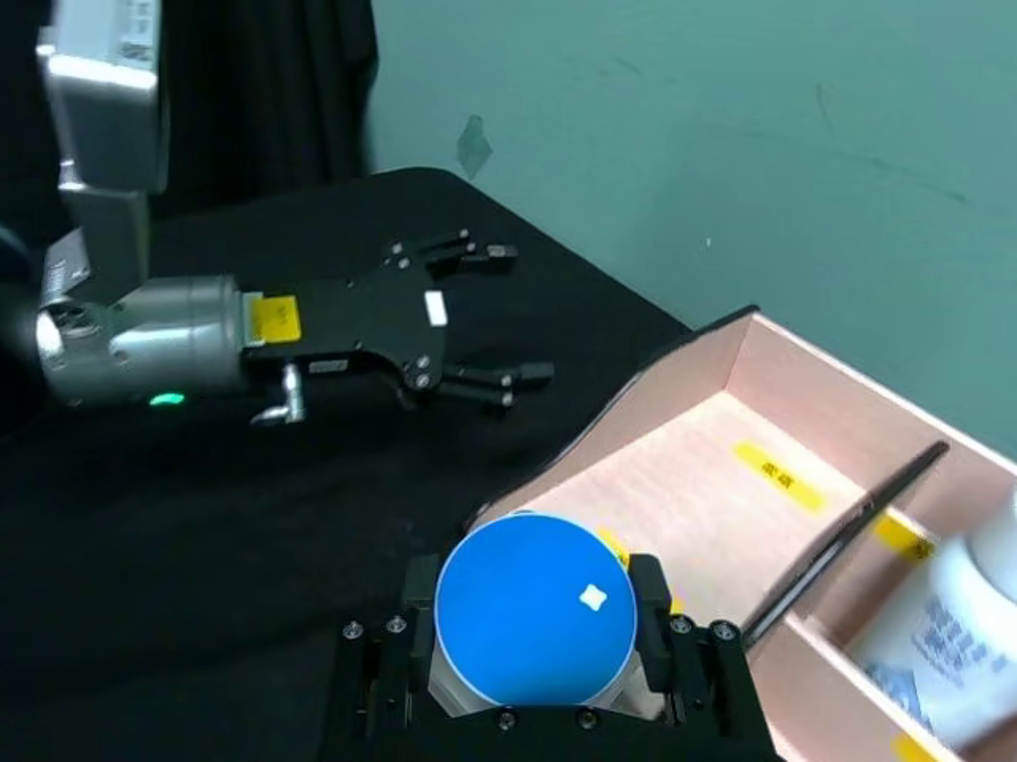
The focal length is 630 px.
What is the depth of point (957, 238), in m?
0.369
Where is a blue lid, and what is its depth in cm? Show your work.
Pixel: (534, 599)
Endpoints: (436, 609), (634, 609)
Apparent span = 634 - 436 = 198 px
Actual span ~ 4.7 cm
Distance = focal length * actual span / apparent span = 630 * 4.7 / 198 = 15.0 cm
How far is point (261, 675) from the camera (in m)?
0.305
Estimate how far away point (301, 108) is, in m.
0.821
